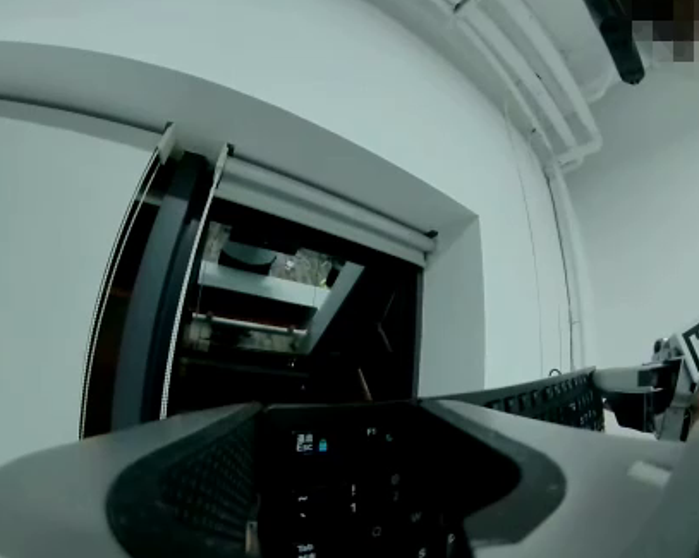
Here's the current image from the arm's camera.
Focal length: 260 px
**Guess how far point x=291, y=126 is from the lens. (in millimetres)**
497 millimetres

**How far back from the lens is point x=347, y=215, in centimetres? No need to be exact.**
72 centimetres

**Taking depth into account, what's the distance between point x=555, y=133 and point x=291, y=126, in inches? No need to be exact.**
74 inches

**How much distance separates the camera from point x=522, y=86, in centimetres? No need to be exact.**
114 centimetres

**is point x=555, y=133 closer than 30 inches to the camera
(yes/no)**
no

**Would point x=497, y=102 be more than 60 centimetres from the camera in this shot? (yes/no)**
yes

